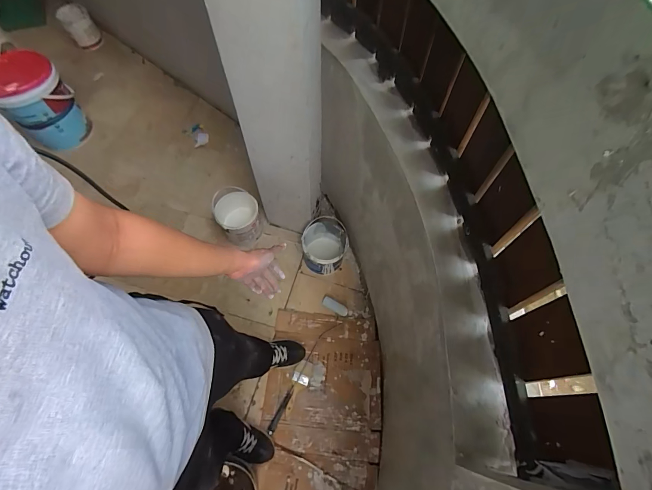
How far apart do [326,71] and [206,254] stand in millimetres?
757

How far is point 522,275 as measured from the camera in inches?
20.84

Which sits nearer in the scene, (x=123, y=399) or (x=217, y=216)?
(x=123, y=399)

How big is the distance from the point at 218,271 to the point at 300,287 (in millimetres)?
917

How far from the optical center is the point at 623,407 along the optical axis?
0.243 meters

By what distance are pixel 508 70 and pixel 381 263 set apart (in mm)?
845

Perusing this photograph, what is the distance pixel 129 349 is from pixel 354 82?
886 millimetres

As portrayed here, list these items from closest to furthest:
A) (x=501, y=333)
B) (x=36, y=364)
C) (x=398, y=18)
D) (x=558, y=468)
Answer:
(x=36, y=364) < (x=558, y=468) < (x=501, y=333) < (x=398, y=18)

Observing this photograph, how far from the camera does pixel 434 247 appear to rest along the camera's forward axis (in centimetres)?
70.3

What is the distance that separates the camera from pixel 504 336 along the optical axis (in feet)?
1.781

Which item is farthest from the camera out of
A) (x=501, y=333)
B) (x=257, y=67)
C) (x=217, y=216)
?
(x=217, y=216)

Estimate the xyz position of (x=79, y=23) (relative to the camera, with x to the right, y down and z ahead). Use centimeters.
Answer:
(-157.2, -141.2, 213.0)

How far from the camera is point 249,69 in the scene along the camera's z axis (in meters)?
0.877

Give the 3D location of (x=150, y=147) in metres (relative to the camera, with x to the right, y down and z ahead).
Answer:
(-1.006, -0.555, 1.914)

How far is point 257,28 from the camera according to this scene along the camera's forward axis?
0.782 meters

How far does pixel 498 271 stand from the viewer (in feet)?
1.892

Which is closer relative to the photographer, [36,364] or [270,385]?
[36,364]

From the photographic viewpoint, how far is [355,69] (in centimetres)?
96.1

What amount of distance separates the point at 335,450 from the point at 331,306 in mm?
536

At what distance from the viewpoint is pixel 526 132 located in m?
0.350

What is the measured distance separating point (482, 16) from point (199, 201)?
1588mm

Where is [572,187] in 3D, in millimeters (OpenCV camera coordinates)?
(217, -50, 295)

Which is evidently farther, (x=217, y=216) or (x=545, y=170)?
(x=217, y=216)
